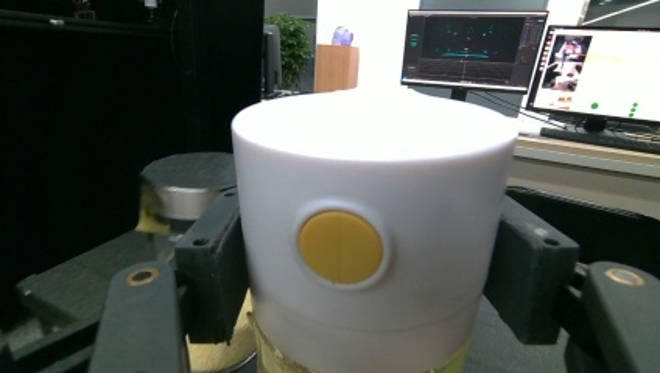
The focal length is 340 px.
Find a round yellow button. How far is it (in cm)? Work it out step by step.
Location: (340, 244)
Edges: (299, 247), (382, 247)
Apparent size = 382 - 299 = 83 px
Real size ≈ 1.2 cm
Distance from the camera = focal length · real size / apparent size = 340 · 1.2 / 83 = 4.9 cm
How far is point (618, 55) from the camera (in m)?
1.309
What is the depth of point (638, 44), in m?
1.276
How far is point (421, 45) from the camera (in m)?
1.632
